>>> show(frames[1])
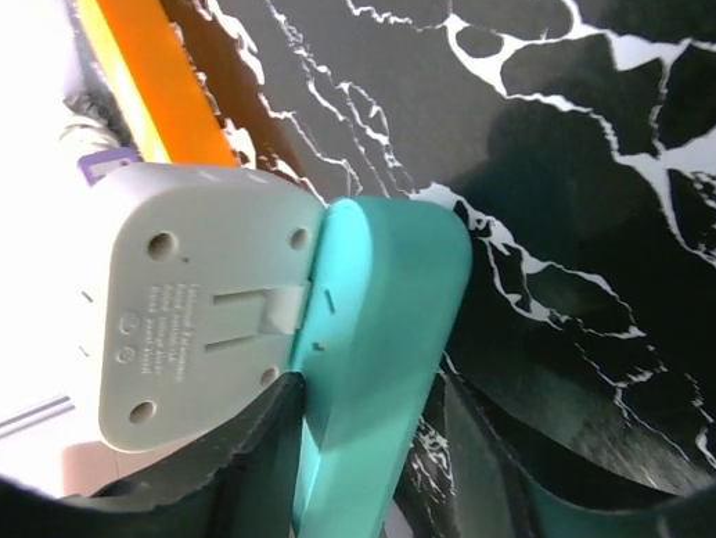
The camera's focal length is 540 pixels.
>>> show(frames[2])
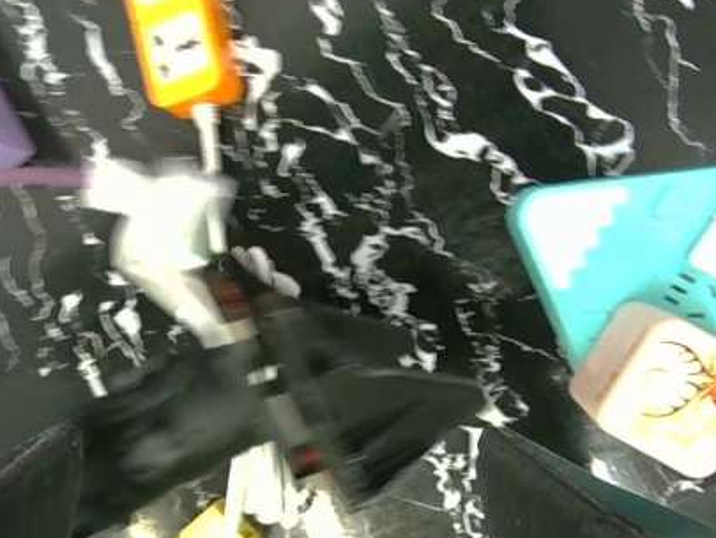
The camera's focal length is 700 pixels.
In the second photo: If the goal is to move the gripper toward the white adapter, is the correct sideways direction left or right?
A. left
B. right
B
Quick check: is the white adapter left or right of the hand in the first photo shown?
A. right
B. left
B
